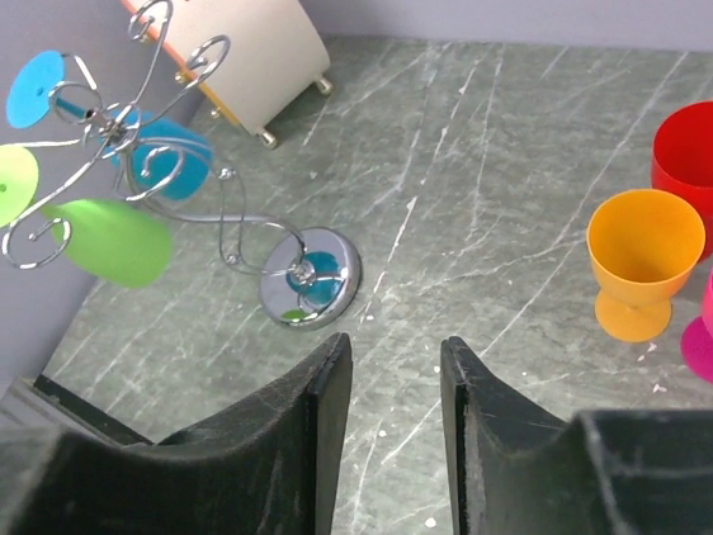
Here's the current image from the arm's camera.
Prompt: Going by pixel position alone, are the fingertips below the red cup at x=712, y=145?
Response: Yes

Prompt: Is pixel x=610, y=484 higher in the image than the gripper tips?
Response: No

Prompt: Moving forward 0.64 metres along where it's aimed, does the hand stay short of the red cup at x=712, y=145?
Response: No

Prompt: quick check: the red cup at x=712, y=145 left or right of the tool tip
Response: Right

